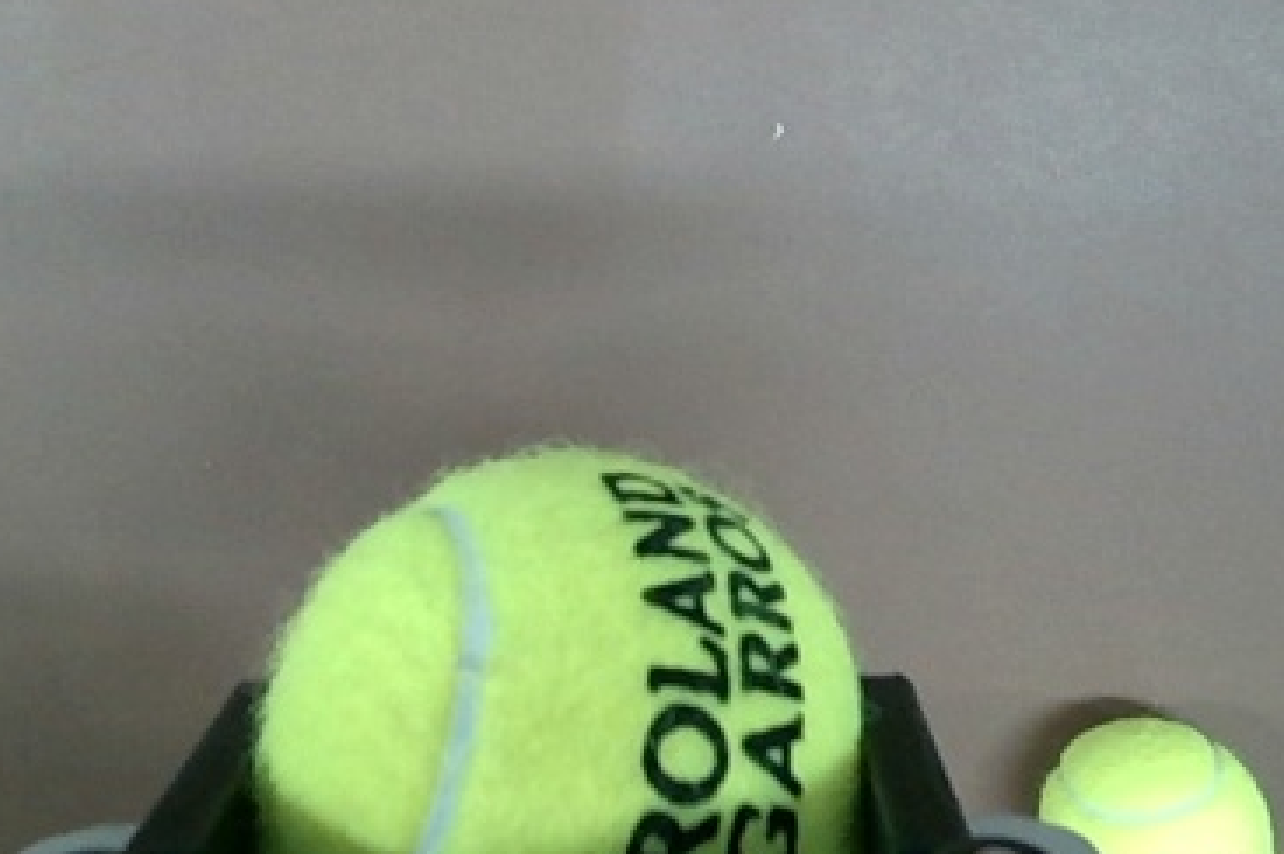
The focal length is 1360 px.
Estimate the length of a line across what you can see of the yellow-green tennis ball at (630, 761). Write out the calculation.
True span ≈ 5.8 cm
Endpoints: (257, 761), (855, 761)
Span in the image = 855 - 257 = 598 px
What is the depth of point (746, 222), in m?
0.450
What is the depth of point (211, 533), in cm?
47.3
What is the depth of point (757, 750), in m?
0.122
